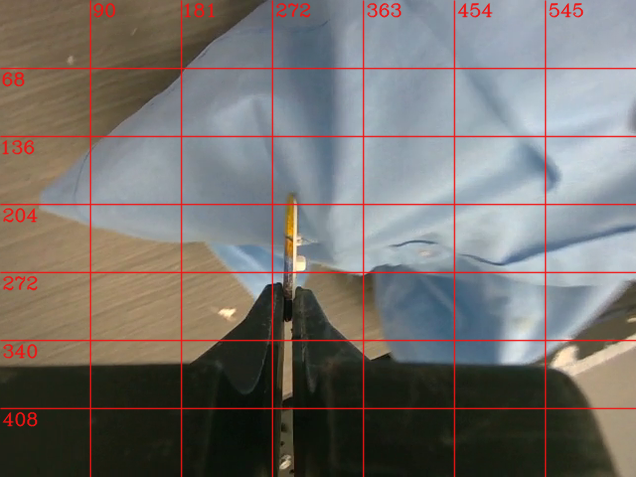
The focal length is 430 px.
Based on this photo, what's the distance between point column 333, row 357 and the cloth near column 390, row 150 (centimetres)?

approximately 7.2 cm

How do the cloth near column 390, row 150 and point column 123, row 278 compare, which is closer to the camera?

the cloth near column 390, row 150

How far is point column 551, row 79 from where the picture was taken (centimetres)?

approximately 12.0 cm

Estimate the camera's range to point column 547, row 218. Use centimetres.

approximately 15.8 cm

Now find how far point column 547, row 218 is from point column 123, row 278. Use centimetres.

approximately 24.6 cm

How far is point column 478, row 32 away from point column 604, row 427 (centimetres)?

approximately 62.4 cm

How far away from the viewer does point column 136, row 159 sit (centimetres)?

approximately 15.5 cm

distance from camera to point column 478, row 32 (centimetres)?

approximately 11.7 cm

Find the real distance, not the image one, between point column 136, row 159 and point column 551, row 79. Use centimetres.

approximately 13.6 cm

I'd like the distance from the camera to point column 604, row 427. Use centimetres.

approximately 56.3 cm

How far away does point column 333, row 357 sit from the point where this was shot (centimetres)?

approximately 8.2 cm

